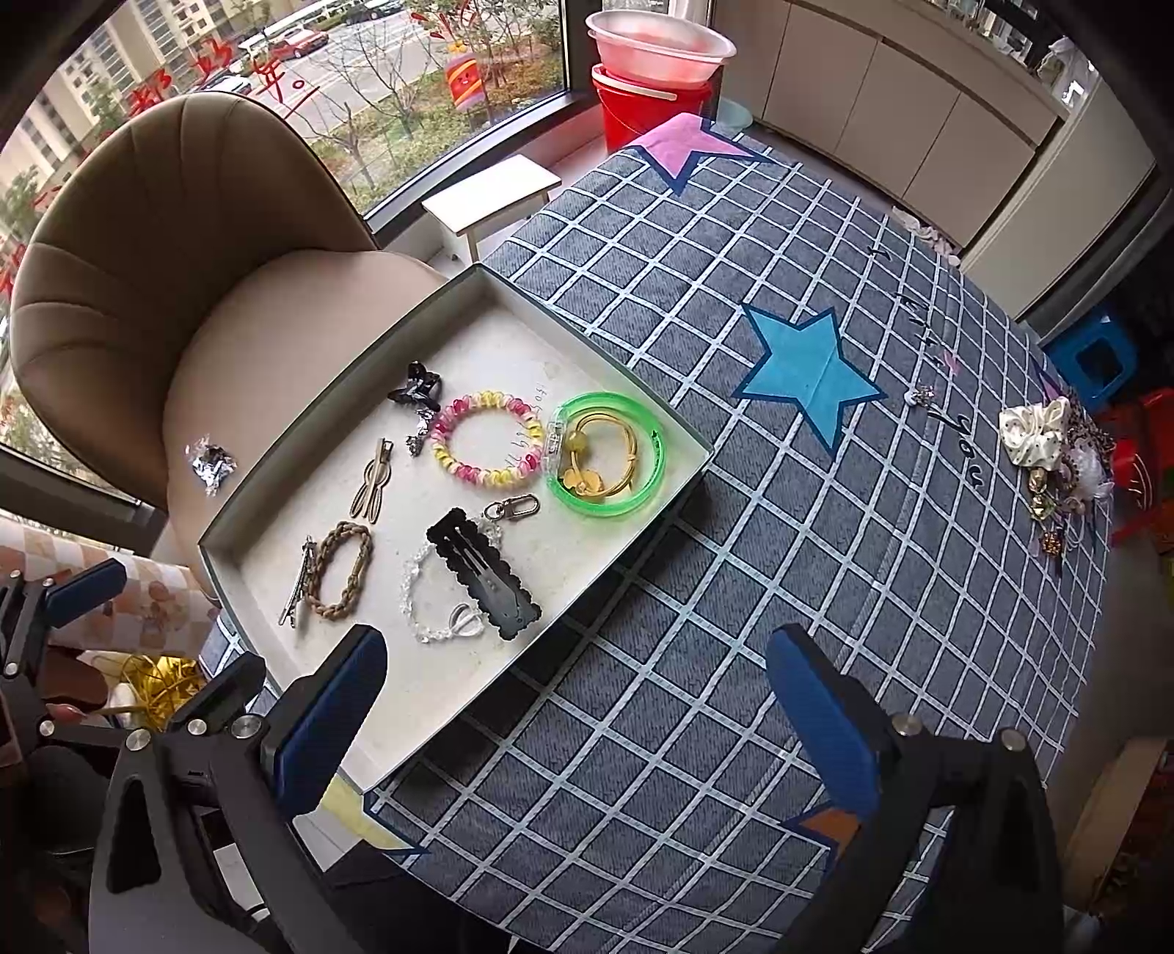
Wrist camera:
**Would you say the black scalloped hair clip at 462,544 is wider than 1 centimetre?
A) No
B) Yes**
B

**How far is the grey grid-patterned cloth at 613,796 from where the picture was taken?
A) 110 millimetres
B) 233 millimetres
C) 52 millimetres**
B

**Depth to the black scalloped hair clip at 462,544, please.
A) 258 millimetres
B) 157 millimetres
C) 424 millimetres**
A

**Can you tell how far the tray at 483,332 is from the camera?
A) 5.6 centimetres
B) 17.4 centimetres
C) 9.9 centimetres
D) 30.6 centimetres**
D

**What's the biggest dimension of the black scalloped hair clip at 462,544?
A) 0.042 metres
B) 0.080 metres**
B

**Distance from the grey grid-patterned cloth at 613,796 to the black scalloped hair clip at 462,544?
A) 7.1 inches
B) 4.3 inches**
A

